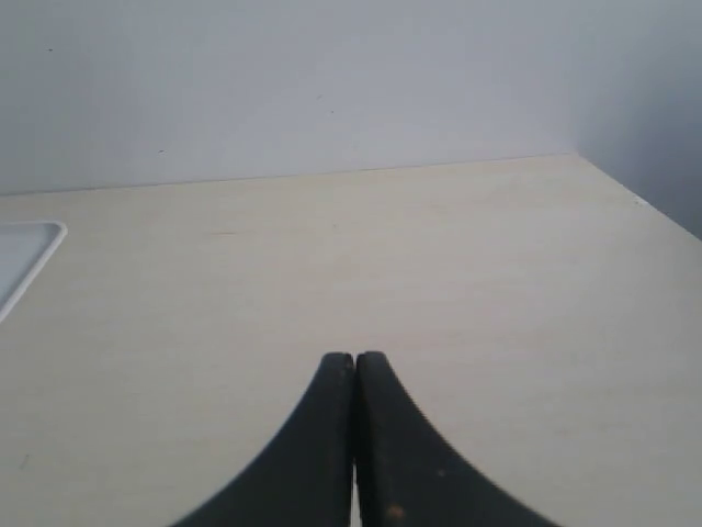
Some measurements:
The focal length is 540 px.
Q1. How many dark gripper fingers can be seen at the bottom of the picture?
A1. There are two dark gripper fingers.

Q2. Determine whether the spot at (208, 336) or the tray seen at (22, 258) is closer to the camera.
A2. The spot at (208, 336) is closer to the camera.

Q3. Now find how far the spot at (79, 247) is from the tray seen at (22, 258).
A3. roughly 49 mm

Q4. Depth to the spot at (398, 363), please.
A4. Depth: 389 mm.

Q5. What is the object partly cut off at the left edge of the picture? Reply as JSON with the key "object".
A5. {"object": "a light grey, tray-like item with a pale raised rim and a rounded corner"}

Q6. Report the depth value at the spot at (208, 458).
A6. Around 324 mm.

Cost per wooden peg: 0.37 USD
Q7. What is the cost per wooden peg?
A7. 0.37 USD

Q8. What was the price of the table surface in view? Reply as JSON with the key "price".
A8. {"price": "can't tell from the photo"}

